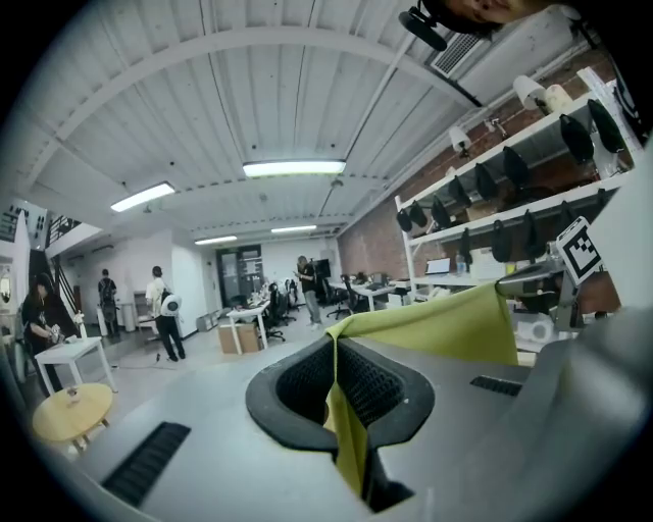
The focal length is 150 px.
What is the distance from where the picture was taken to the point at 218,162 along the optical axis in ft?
5.20

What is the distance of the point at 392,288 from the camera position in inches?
100.96

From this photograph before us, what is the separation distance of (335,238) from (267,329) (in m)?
3.66

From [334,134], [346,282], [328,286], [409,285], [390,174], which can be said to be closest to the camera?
[334,134]

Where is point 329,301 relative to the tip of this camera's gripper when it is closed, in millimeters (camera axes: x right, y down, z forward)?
(-50, 953, 3629)

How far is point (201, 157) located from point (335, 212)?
3.37 m

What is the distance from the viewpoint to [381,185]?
2711 mm

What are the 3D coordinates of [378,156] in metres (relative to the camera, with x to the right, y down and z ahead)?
(0.727, -1.610, 2.061)

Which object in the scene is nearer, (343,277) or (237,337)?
(237,337)

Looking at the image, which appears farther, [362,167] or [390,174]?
[390,174]

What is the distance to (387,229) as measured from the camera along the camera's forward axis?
2927 mm

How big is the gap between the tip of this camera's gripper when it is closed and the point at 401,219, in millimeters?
1705

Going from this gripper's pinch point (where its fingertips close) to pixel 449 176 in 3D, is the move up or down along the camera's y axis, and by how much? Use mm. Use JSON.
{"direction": "up", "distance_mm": 721}

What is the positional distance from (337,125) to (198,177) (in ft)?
6.81

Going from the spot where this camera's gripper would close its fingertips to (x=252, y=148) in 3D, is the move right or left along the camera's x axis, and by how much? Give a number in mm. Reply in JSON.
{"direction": "left", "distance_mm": 972}

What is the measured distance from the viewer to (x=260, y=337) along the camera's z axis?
8.704ft

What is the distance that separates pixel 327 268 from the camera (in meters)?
5.14

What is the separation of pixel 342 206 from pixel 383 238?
1.48m

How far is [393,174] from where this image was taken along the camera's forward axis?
2602mm

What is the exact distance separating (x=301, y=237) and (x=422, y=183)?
3.91 m

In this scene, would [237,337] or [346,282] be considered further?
[346,282]

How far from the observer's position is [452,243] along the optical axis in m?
1.56

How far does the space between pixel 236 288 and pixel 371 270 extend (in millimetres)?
4359

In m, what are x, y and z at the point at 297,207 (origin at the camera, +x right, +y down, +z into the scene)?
(-0.803, -1.287, 3.566)

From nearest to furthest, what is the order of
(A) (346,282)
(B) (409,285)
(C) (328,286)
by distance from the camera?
(B) (409,285) → (A) (346,282) → (C) (328,286)

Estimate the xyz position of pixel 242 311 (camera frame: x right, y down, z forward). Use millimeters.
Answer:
(-1508, 870, 2356)

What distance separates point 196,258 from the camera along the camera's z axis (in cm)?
377.3
